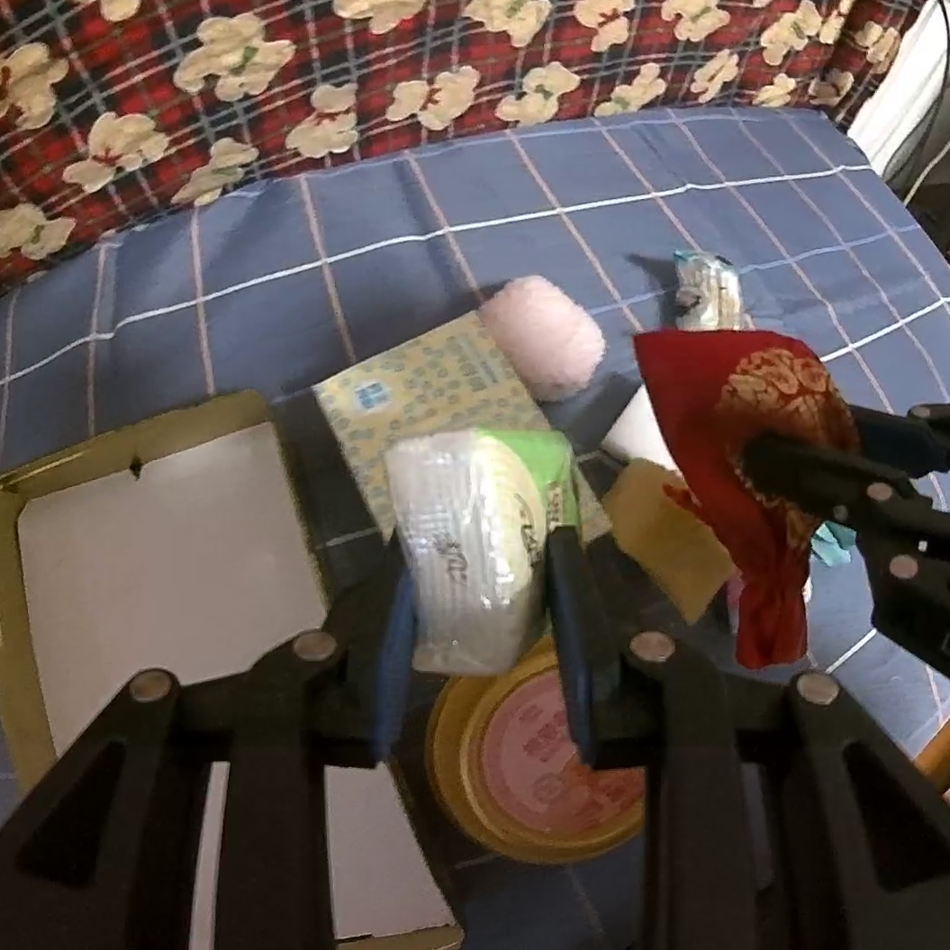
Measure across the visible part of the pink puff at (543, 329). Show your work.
Real size ≈ 7.2 cm
Opposite edges: (510, 282), (583, 386)
Size in pixels = √((583 - 510)² + (386 - 282)²) = 127 px
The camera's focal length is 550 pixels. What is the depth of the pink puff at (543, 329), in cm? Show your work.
Distance from the camera = focal length · real size / size in pixels = 550 · 7.2 / 127 = 31.2 cm
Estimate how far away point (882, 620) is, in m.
0.09
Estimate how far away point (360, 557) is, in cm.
27.0
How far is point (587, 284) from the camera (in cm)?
36.8
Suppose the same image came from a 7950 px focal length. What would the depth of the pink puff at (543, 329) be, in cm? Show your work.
Distance from the camera = focal length · real size / size in pixels = 7950 · 7.2 / 127 = 450.7 cm
